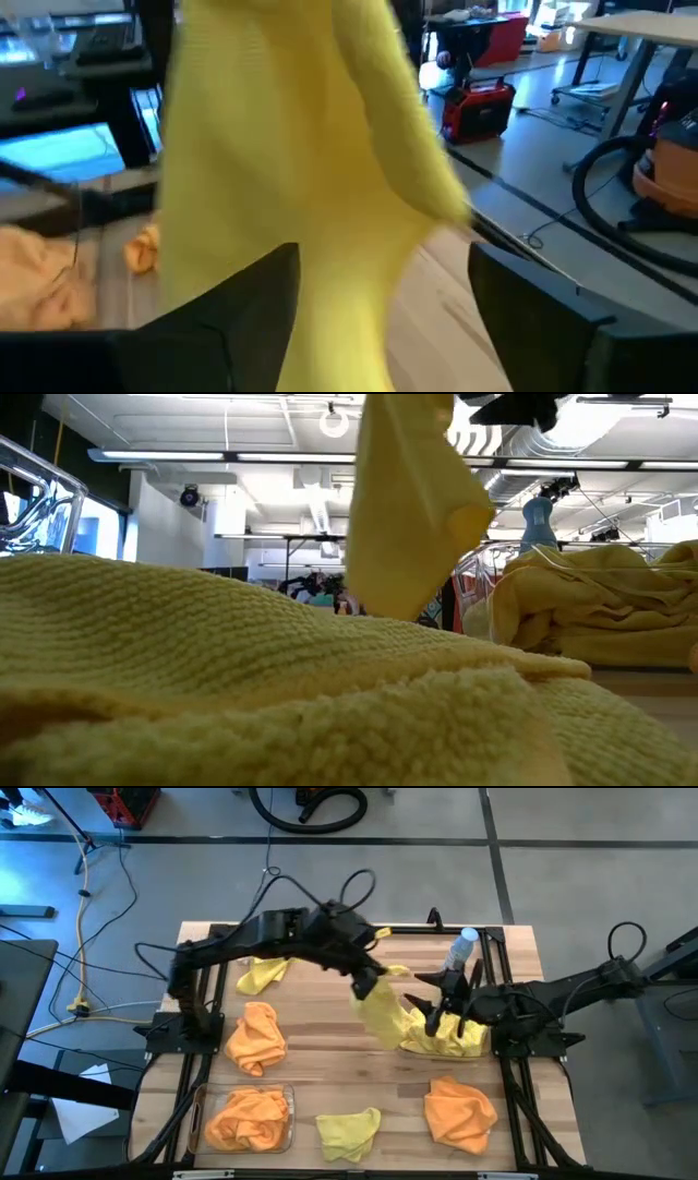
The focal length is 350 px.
Q: Where is the hanging towel seen at (295, 163) left-right relative to the gripper fingers, and how far?
A: 1.3 in left, roughly.
Q: how far in front of the tool tip is the hanging towel seen at (295, 163), along the approach
A: The hanging towel seen at (295, 163) is 1.2 in ahead.
Q: How big a vertical shift, in the tool frame, aims the gripper at the hanging towel seen at (295, 163)?
A: Just 0.8 in up.
